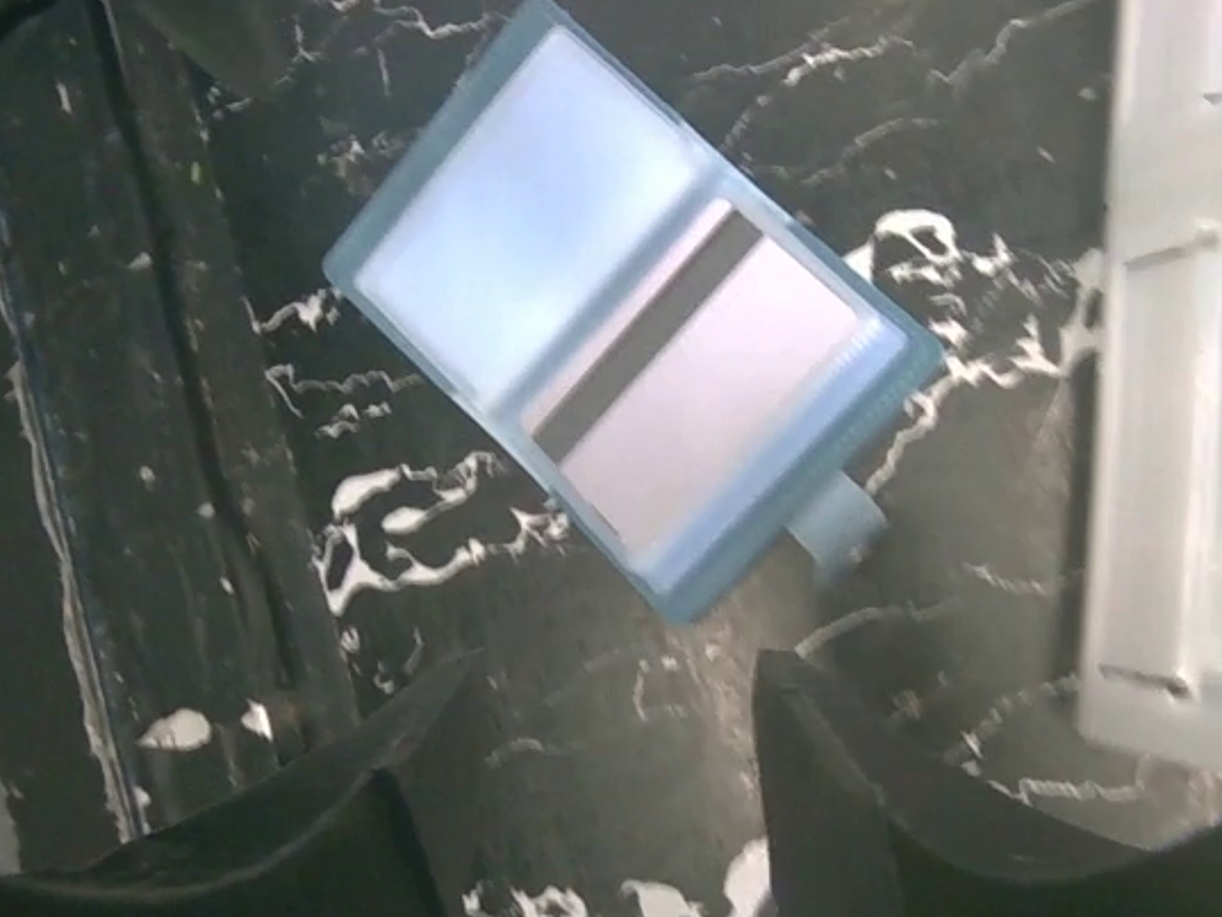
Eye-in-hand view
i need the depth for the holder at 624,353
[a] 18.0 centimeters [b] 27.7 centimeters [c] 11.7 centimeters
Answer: b
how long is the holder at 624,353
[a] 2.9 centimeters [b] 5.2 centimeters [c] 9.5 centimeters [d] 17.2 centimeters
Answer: d
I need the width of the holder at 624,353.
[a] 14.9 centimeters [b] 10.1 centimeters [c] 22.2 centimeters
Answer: b
